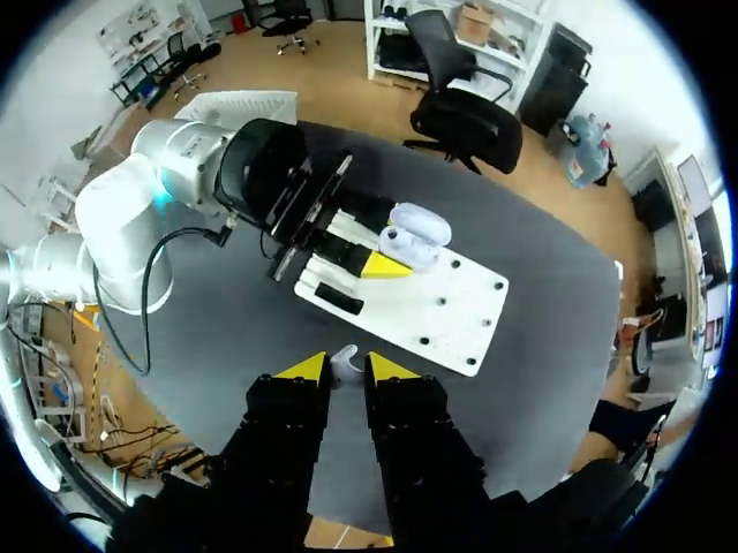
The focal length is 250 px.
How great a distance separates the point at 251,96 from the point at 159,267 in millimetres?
432

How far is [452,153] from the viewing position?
3.664ft

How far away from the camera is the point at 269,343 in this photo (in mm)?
336

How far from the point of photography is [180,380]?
12.61 inches

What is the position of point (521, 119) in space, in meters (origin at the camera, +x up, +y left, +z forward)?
(1.237, -1.373, 1.381)

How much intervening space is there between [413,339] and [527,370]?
215mm

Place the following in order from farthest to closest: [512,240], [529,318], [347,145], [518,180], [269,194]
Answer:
[518,180]
[347,145]
[512,240]
[529,318]
[269,194]

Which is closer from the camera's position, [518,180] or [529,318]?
[529,318]

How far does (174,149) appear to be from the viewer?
6.94 inches

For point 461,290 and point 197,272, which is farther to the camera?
point 197,272

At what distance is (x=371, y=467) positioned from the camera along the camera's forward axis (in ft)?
0.91

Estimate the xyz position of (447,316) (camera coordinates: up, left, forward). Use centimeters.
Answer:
(-6.8, -13.2, 32.8)

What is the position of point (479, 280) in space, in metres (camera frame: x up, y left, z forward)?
(-0.018, -0.188, 0.339)

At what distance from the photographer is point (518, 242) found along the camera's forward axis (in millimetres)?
359

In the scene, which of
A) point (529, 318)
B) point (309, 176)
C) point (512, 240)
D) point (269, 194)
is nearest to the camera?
point (269, 194)

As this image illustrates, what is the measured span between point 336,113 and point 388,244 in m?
1.67

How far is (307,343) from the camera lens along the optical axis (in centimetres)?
33.5

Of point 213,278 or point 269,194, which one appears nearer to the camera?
point 269,194

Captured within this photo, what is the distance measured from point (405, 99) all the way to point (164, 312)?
6.232 feet

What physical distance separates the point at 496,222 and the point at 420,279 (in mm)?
182

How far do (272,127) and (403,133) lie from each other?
1.51 metres

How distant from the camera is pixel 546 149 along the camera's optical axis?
1325mm

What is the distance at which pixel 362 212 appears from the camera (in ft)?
0.67
